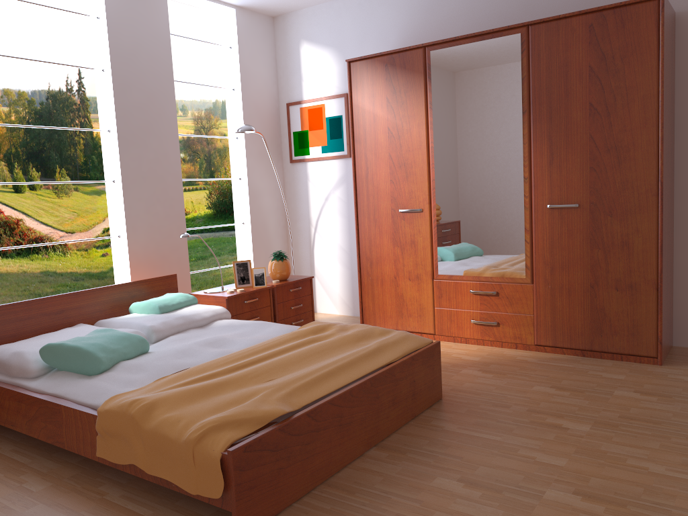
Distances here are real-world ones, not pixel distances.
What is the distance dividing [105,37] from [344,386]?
2939mm

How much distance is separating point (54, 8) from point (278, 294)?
2.31 metres

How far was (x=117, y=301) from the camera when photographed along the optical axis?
12.2 feet

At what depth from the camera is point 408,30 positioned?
176 inches

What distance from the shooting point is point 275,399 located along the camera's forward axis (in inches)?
84.3

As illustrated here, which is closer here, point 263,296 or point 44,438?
point 44,438

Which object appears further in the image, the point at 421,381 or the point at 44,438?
the point at 421,381

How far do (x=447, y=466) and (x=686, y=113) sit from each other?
261cm

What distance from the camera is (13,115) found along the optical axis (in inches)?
213

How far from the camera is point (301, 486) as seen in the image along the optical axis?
2085 mm

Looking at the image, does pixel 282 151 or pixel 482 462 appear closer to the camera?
pixel 482 462

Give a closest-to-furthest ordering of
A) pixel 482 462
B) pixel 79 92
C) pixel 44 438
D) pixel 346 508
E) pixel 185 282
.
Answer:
pixel 346 508 → pixel 482 462 → pixel 44 438 → pixel 185 282 → pixel 79 92

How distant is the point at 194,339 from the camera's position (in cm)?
325

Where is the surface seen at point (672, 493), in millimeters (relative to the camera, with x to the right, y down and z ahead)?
(1095, 786, 1988)

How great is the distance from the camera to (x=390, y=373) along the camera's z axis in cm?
257

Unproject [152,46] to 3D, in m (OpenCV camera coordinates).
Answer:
(-1.34, -1.48, 4.17)

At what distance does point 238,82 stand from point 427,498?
12.5ft

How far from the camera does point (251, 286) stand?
13.7ft

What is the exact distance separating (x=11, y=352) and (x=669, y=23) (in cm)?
380

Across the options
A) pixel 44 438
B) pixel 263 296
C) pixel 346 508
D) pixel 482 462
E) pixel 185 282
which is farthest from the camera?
pixel 185 282

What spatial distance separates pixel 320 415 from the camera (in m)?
2.17

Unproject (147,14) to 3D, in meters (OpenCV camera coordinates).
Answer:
(-1.36, -1.69, 4.13)

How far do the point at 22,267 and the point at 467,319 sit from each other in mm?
4106
